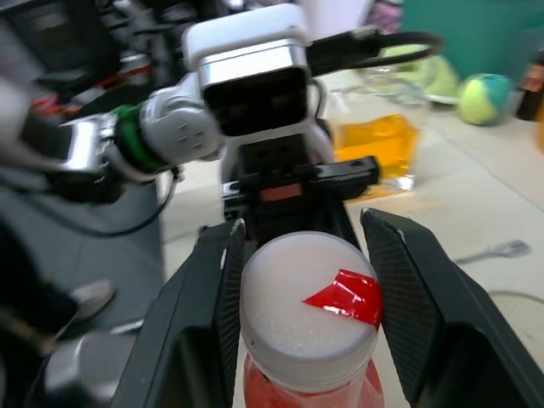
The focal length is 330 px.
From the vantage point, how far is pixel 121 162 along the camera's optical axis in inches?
10.60

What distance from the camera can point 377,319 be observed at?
0.261 ft

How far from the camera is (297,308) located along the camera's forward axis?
0.080 m

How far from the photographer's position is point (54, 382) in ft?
1.189

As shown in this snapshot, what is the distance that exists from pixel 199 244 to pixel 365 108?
27.3 cm

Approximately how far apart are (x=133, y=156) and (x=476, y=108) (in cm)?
44.2

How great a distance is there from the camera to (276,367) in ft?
0.255

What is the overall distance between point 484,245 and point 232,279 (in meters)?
0.320

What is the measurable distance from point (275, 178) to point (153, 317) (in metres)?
0.101

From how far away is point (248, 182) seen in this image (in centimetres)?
15.5

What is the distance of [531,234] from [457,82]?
26.5cm

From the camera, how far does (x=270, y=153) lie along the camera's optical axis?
0.523 ft

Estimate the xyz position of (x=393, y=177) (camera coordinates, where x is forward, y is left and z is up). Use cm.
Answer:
(35.5, -12.9, 2.4)

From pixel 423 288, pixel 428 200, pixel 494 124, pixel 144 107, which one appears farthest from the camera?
pixel 494 124

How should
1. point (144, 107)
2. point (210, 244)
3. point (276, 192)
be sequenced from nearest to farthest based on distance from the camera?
1. point (210, 244)
2. point (276, 192)
3. point (144, 107)

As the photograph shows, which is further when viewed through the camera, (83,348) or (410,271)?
(83,348)

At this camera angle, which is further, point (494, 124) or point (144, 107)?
point (494, 124)

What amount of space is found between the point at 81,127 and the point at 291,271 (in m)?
0.273

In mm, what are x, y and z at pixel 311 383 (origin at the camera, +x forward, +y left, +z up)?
(77, -9, -43)

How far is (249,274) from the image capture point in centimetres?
8.8

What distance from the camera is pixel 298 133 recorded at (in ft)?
0.525

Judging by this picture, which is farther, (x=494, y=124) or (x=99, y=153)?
(x=494, y=124)

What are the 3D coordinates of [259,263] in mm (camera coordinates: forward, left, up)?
(90, 4, -17)
